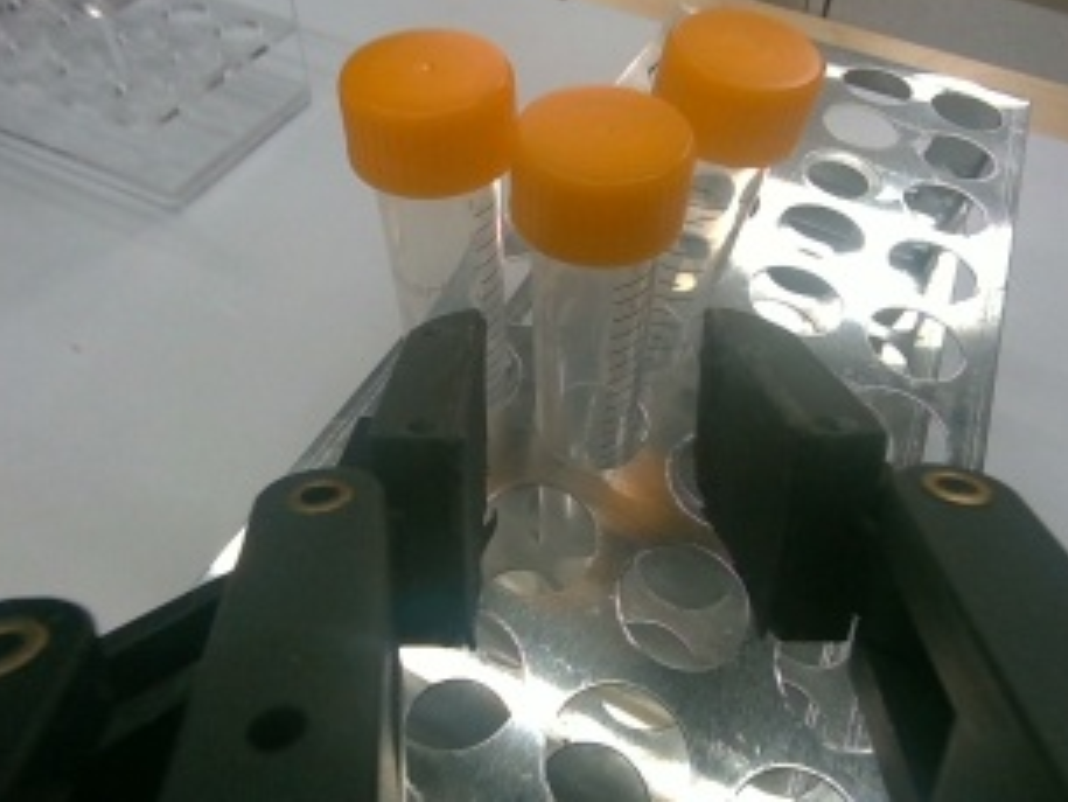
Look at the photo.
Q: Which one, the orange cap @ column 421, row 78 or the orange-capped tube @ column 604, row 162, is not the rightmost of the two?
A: The orange cap
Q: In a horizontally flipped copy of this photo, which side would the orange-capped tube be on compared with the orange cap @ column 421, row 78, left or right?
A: Left
